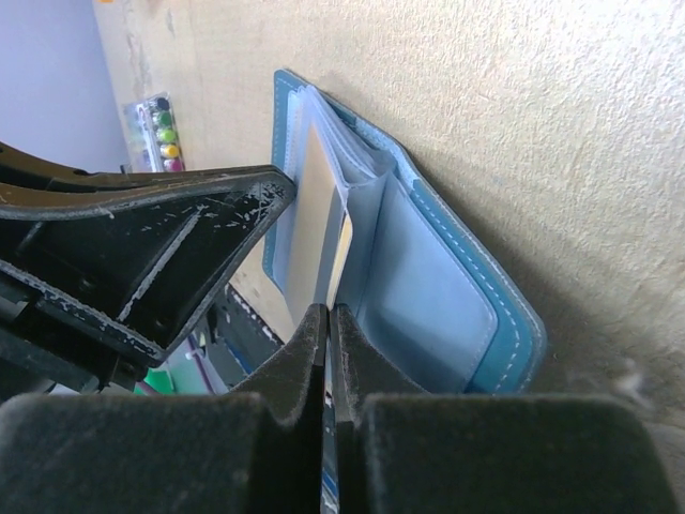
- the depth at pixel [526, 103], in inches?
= 4.0
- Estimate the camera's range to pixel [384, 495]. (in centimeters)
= 3.0
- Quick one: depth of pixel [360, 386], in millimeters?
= 81
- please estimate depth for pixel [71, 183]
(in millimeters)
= 169
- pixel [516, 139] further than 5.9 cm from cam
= yes
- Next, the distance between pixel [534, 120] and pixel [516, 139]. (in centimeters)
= 0.6
